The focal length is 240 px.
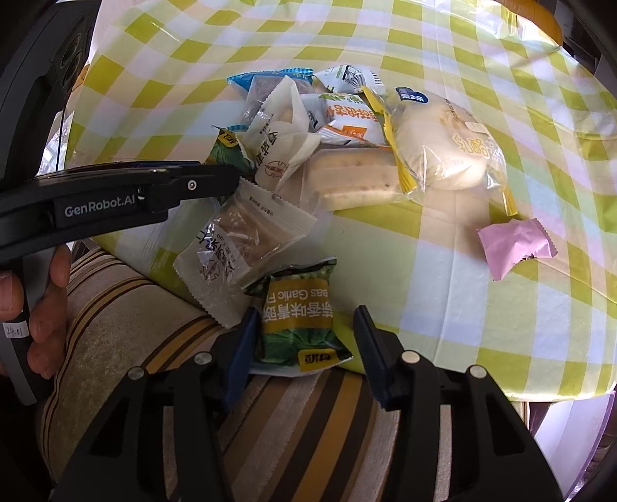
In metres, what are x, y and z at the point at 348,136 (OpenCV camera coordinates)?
(0.025, -0.073, 0.133)

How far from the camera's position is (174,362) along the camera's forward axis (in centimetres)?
9.5

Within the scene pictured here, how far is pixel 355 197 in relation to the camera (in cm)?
13.5

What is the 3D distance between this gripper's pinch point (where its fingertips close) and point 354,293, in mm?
29

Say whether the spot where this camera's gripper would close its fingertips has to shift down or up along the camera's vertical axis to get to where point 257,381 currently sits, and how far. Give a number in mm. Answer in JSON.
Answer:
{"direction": "down", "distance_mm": 23}

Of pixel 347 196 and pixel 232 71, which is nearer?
pixel 347 196

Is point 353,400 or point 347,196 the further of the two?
point 347,196

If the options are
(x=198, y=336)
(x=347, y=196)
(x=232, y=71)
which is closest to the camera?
(x=198, y=336)

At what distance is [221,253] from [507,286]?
18.8cm

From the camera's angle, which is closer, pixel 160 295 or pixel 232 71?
pixel 160 295

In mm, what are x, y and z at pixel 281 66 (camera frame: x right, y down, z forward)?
(-32, -236, 230)

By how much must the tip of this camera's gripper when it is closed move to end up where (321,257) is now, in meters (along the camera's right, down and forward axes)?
(0.007, -0.035, 0.010)

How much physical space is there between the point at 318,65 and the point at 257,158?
20.7cm

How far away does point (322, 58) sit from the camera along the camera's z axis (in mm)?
231

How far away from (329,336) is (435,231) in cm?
9.5

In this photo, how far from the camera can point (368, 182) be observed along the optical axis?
13.4 cm

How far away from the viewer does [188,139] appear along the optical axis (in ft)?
0.634

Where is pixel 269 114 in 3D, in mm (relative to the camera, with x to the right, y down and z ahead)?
(-24, -90, 132)

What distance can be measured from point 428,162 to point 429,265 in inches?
2.41

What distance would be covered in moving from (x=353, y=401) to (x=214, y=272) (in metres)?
0.103

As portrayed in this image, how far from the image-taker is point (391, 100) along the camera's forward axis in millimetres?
126

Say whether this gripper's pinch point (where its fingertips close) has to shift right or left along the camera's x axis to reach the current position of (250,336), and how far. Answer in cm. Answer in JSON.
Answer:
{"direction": "left", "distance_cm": 2.5}

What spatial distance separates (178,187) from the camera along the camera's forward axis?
3.72 inches

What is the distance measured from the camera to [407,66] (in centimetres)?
21.6

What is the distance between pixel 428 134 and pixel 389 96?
0.044 meters

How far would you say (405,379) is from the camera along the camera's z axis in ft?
0.217

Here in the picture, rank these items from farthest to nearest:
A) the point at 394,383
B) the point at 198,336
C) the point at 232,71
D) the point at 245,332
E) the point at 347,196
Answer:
the point at 232,71, the point at 347,196, the point at 198,336, the point at 245,332, the point at 394,383
